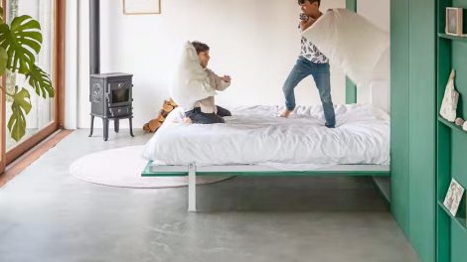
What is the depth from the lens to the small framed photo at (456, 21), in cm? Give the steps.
Edge pixels: (455, 6), (455, 36)
Real size across the view ≈ 14.7 cm
Size in the image = 36 - 6 = 30 px
Focal length ≈ 720 px
Depth = focal length · real size / size in the image = 720 · 14.7 / 30 = 352.8 cm
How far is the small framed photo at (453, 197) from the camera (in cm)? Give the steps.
Edge pixels: (459, 183), (448, 212)
Real size across the view ≈ 15.6 cm
Size in the image = √((459 - 448)² + (212 - 183)²) = 31 px
Depth = focal length · real size / size in the image = 720 · 15.6 / 31 = 362.3 cm
